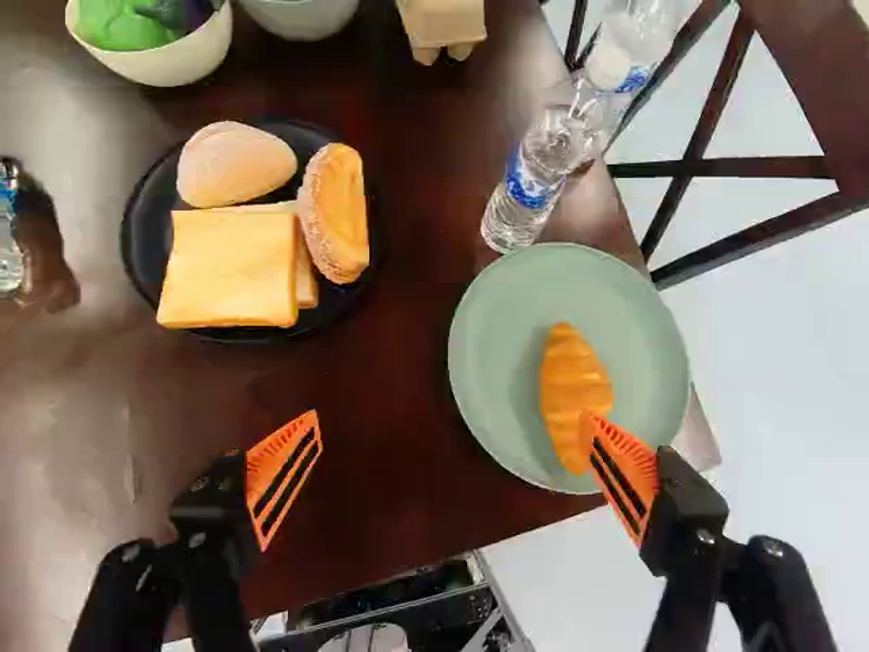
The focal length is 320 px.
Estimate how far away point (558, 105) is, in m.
0.220
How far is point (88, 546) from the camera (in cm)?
26.1
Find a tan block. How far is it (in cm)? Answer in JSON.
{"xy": [446, 23], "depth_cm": 36.9}
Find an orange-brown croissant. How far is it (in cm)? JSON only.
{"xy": [572, 395], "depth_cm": 29.9}
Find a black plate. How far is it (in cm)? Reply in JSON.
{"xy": [143, 216], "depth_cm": 32.0}
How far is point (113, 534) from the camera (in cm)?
26.6
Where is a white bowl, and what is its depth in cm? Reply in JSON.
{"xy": [171, 63], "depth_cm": 32.4}
